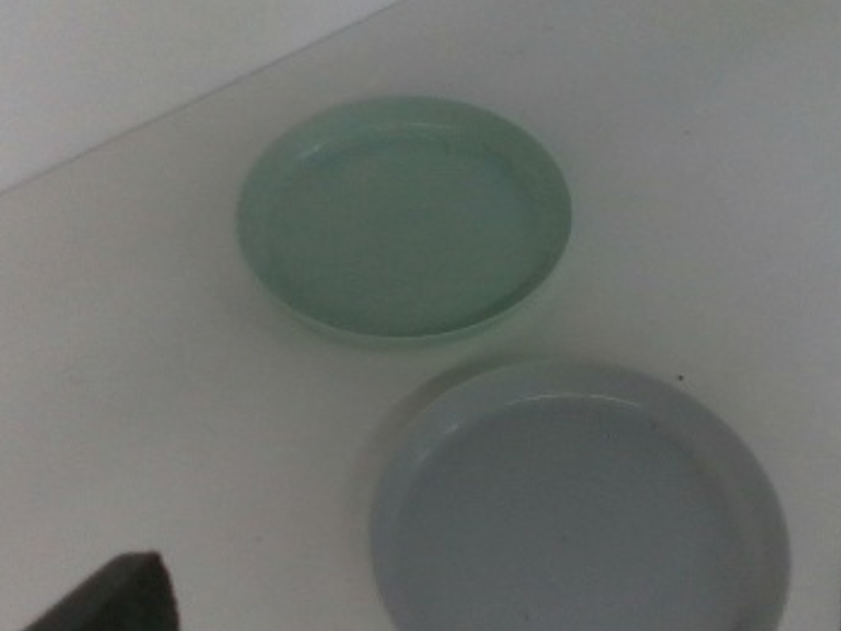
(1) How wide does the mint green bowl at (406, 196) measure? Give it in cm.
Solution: About 19.1 cm.
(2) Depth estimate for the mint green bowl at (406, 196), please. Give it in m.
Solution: About 0.676 m.
